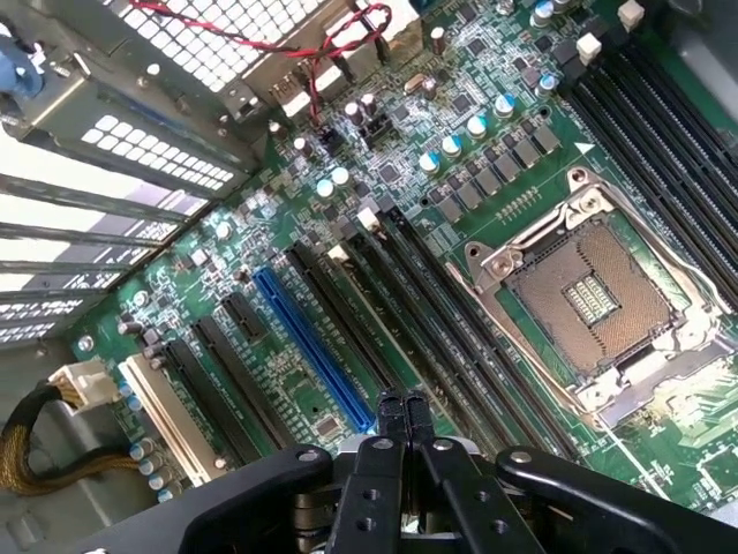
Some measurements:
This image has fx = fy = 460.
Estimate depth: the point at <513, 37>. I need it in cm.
20.5 cm
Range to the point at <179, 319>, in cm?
23.5 cm
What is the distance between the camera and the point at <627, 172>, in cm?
19.3 cm
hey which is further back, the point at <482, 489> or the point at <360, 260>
the point at <360, 260>
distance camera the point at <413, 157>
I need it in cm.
21.3 cm
